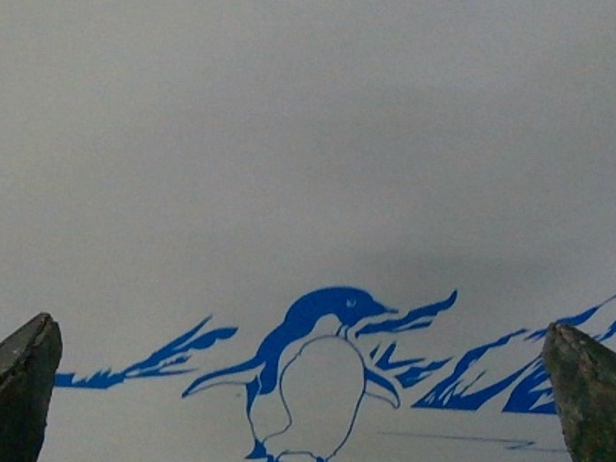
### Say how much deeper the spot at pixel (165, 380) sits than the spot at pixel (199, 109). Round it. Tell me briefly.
3 in more distance.

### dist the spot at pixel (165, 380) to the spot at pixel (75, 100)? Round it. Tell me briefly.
Best guess: 6 in.

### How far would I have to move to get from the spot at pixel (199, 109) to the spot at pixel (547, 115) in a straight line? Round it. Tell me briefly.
Close to 5 in.

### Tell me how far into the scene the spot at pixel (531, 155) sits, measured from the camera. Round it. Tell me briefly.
Maybe 9 in.

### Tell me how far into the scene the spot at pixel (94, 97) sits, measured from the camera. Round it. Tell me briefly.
Close to 9 in.

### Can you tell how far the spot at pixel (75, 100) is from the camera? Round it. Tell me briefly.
9 in.

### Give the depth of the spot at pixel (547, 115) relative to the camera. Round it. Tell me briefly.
Approximately 9 in.

